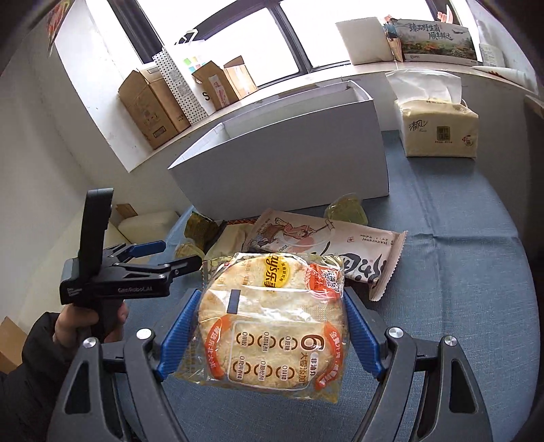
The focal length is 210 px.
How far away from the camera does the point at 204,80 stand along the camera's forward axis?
2.149ft

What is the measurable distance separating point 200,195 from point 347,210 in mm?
211

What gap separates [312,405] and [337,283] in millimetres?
101

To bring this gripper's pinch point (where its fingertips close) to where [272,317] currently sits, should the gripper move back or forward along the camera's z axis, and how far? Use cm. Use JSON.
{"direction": "back", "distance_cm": 3.8}

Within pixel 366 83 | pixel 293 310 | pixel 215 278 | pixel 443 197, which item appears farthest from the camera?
pixel 366 83

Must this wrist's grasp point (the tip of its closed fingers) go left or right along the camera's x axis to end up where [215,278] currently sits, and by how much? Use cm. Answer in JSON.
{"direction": "left", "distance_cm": 3.1}

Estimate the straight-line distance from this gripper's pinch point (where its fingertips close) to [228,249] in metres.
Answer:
0.134

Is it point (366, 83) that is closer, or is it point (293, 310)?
point (293, 310)

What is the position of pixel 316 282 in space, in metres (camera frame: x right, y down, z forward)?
(0.025, 0.023, 0.102)

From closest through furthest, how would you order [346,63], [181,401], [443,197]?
[181,401], [443,197], [346,63]

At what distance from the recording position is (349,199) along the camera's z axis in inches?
7.72

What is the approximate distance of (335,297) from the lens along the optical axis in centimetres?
9.7

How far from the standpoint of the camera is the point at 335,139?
193 millimetres

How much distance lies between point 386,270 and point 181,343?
0.481ft

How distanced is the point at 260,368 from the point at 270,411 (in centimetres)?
8.9

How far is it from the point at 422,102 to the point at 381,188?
0.174m

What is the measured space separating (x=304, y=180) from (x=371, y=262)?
131 millimetres

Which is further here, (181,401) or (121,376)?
(121,376)

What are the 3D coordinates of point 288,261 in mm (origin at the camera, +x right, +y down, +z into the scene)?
(11, 14, 111)

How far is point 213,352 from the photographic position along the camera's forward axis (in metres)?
0.085

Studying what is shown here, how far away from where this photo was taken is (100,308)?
0.471ft

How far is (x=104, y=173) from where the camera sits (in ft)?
2.814

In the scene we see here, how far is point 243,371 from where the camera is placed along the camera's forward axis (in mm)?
78

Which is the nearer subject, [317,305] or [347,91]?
[317,305]

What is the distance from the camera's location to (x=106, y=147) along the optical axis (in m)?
0.684

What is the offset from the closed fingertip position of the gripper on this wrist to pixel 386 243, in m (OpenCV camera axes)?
(0.097, -0.030, 0.025)

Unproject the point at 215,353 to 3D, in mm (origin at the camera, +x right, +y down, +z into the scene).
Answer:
(-25, 55, 85)
